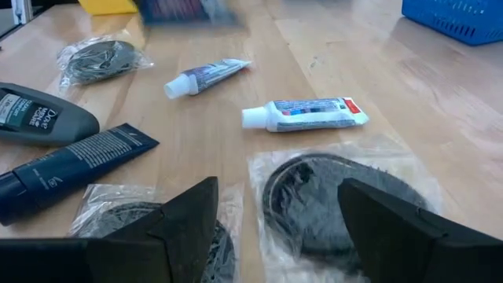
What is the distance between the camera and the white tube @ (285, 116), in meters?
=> Close to 0.199 m.
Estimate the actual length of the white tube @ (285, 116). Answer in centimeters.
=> That's around 10.2 cm.
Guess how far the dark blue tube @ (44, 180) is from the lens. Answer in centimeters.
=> Roughly 15.7 cm from the viewpoint.
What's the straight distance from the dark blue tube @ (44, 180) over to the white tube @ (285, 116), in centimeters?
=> Roughly 16.6 cm.
